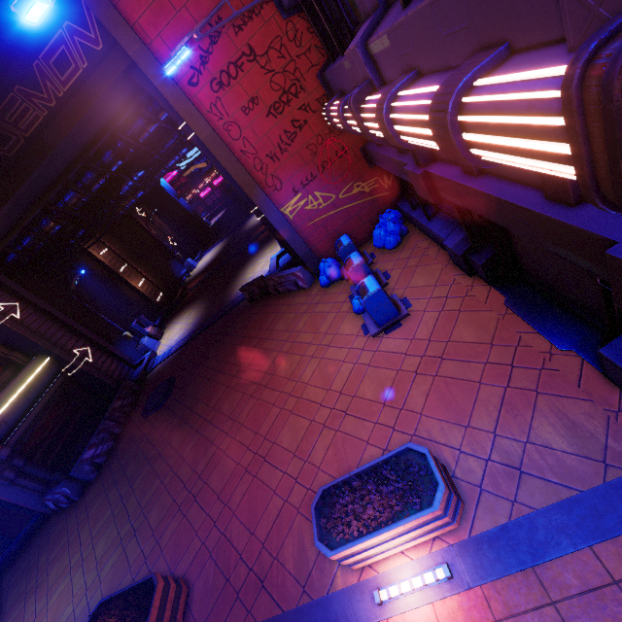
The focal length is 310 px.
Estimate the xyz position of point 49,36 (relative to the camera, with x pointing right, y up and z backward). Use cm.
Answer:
(-808, 847, -959)

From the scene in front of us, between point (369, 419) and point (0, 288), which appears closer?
point (369, 419)

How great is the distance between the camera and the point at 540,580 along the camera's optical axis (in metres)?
3.76

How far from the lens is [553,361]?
529 centimetres

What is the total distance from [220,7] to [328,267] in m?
7.31

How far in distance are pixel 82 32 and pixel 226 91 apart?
5.02 m

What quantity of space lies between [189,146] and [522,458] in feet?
87.7

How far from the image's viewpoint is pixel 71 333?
1748 centimetres

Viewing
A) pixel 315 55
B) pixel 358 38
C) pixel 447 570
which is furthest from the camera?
pixel 315 55

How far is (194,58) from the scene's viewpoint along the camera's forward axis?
877 centimetres

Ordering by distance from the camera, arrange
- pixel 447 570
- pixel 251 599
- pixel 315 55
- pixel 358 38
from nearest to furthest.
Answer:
pixel 447 570
pixel 358 38
pixel 251 599
pixel 315 55

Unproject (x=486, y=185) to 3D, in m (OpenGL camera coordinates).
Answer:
(2.57, 1.85, -4.56)

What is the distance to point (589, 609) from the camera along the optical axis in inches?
134

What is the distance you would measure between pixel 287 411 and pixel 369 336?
121 inches

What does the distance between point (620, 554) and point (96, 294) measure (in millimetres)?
25106

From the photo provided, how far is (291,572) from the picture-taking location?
5633mm

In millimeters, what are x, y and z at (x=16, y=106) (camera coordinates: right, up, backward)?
(-9833, 6820, -10367)

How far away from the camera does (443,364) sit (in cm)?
654

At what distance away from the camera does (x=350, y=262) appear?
9.62 metres

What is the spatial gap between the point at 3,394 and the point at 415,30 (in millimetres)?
19064

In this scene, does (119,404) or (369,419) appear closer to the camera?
(369,419)

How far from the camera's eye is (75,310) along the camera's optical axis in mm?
18766

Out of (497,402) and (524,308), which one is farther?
(524,308)
